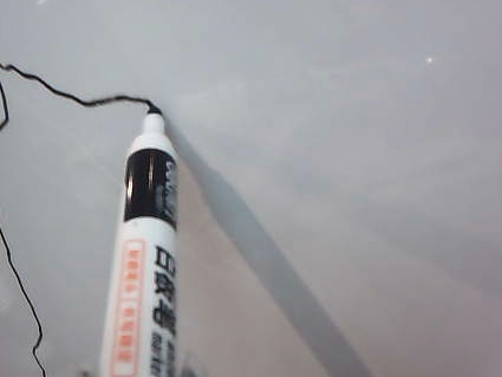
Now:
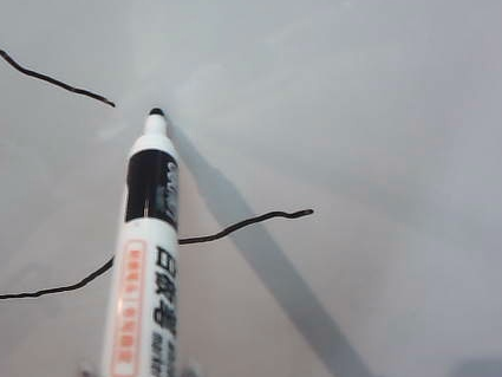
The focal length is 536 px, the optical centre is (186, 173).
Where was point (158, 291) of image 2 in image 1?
on the gripper
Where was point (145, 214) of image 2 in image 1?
moved
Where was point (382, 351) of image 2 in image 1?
out of view
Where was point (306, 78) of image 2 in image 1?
out of view
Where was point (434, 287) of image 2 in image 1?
out of view
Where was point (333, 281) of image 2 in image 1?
out of view
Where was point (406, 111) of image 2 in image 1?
out of view
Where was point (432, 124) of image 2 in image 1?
out of view
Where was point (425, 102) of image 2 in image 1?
out of view
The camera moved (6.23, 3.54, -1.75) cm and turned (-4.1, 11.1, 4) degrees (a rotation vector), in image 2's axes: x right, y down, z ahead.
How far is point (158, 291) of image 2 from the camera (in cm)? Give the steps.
Same point in image 1: it moves with the camera, so can't triangulate
Depth ≈ 10.8 cm
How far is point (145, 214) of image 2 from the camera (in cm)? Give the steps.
Same point in image 1: it moved, so can't triangulate
Depth ≈ 12.4 cm
